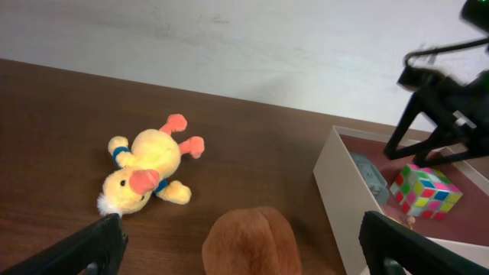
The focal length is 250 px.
Looking at the wrist feed, should the fingers be moved up or down to point at the brown plush? Reply in plain English.

Per the wrist feed, pointing the jaws at the brown plush needs a move down.

Looking down the gripper's axis, how far ahead of the tips is the brown plush? Reply in plain English.

Projected onto the approach axis, the distance from the fingertips to the brown plush comes to 0.061 m.

gripper pushed 0.1 m where it points... still short of the cube? Answer yes or no.

yes

Right or left: which way to slide the gripper toward the cube? Reply in plain English.

To line up with the cube, the gripper must shift right.

